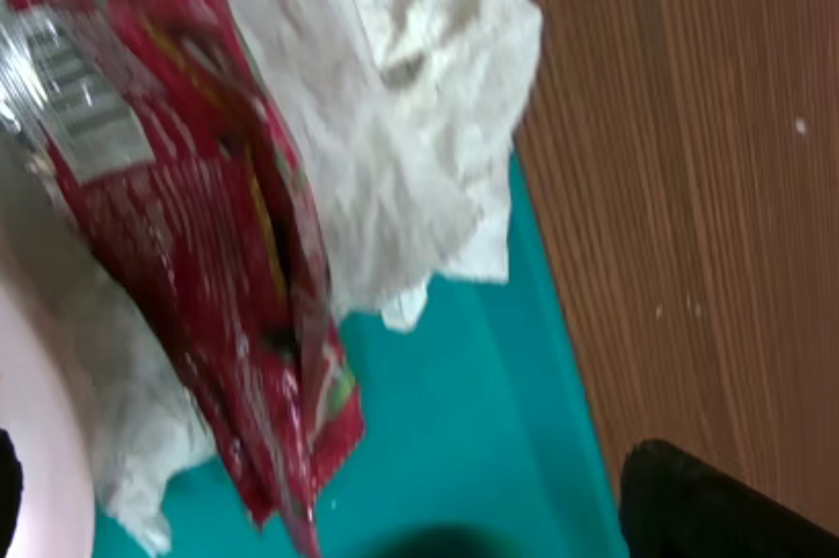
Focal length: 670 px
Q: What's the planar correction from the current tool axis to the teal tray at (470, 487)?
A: right 0.049 meters, then down 0.099 meters
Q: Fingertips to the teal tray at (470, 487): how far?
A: 0.142 meters
